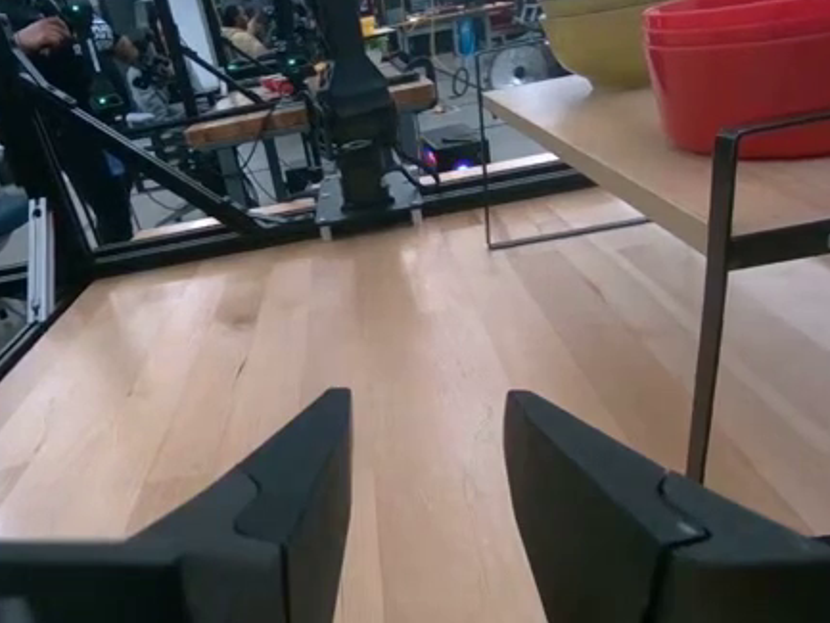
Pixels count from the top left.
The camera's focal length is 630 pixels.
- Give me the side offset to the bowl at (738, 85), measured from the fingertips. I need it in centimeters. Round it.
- 13 cm to the right, roughly.
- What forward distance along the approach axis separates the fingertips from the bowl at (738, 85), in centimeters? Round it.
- 16 cm or so.
